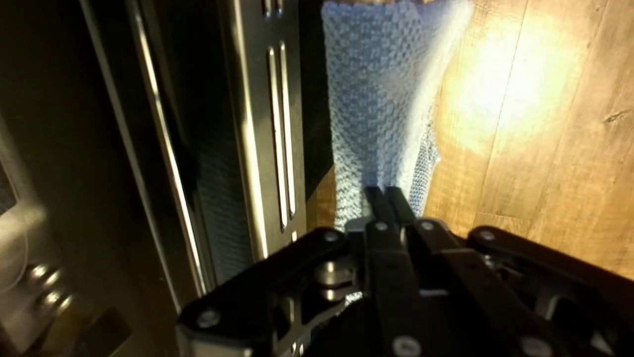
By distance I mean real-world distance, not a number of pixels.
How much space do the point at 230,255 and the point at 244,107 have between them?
0.226 feet

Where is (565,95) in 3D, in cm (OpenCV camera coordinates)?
(58.1, -19.6, 85.6)

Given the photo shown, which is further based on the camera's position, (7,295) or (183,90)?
(7,295)

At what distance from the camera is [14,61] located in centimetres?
56.2

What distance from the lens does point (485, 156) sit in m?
0.980

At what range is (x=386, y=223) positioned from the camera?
0.131m

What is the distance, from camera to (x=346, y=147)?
0.175 m

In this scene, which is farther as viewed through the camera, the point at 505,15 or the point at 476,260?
the point at 505,15

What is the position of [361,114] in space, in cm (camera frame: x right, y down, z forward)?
(1.9, -2.9, 16.5)

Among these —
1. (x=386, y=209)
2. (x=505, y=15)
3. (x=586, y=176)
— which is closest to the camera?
(x=386, y=209)

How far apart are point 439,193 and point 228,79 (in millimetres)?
1014

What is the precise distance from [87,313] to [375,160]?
30.40 inches

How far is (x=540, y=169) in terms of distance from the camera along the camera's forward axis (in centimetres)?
95.0

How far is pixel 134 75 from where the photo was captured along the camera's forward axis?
0.110 m

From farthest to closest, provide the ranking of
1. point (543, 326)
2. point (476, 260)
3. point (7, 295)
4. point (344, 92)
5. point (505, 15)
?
point (505, 15) > point (7, 295) > point (344, 92) > point (476, 260) > point (543, 326)

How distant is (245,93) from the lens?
15.7cm

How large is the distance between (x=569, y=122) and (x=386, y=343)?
1.017m

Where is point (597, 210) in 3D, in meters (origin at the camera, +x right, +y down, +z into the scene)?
(0.731, 0.082, 0.955)

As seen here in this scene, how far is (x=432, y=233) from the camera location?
123 millimetres

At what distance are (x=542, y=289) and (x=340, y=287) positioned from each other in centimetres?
6.2

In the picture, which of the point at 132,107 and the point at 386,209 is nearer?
the point at 132,107

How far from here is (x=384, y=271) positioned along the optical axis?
0.095 meters

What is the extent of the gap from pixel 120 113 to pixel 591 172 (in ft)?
3.598
